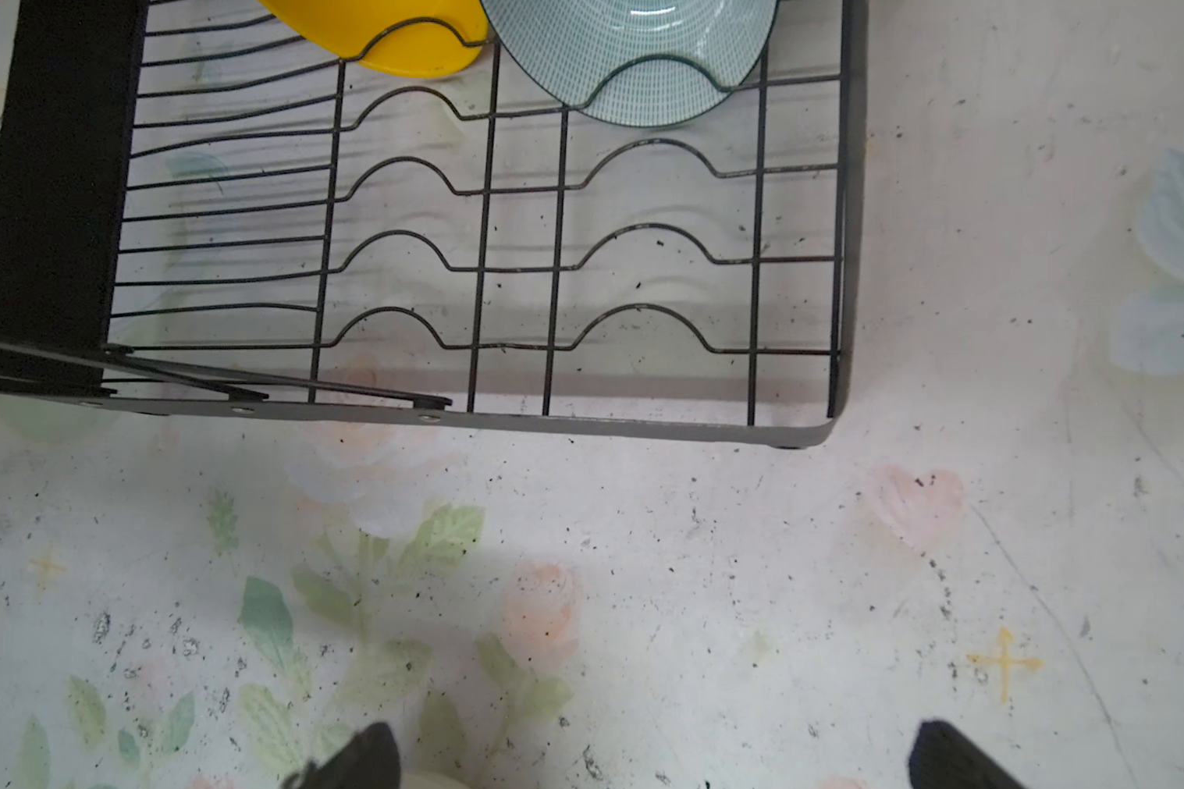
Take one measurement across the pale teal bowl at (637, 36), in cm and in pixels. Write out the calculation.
Physical size ≈ 10.9 cm
Opposite edges: (502, 41), (765, 41)
Apparent size = 765 − 502 = 263 px
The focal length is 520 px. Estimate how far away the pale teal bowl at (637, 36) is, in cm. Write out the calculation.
Depth = focal length × physical size / apparent size = 520 × 10.9 / 263 = 21.6 cm
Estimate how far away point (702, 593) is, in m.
0.234
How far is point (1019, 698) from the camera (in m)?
0.204
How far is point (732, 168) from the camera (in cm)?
24.0
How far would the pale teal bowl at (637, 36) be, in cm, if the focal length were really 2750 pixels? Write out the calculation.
Depth = focal length × physical size / apparent size = 2750 × 10.9 / 263 = 114.0 cm
